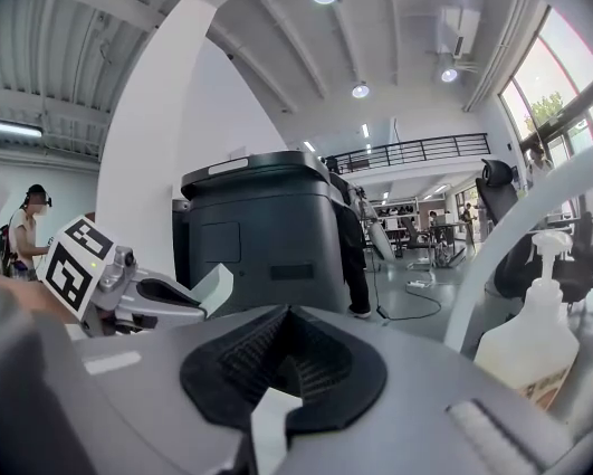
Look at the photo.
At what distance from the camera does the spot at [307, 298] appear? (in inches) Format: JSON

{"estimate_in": 17.8}

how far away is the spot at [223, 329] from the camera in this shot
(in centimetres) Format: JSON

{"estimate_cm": 7.5}

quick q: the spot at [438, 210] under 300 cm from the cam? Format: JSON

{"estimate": false}

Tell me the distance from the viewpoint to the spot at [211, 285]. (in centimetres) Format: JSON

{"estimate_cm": 20.6}

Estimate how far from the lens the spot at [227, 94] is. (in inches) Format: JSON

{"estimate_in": 69.8}

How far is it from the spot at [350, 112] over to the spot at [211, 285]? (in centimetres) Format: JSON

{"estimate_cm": 661.5}

